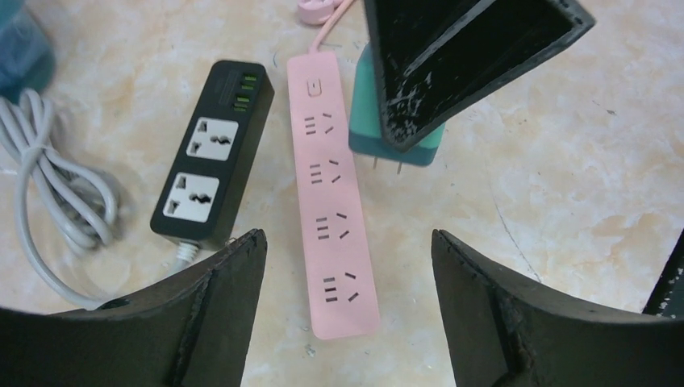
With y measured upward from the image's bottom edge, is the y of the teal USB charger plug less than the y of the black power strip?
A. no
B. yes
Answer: A
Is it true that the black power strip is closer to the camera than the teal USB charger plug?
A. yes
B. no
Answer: B
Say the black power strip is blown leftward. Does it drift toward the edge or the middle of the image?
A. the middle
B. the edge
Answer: B
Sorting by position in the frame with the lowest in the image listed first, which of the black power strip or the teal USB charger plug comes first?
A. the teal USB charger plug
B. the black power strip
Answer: B
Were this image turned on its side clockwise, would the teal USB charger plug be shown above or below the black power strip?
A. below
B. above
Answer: A
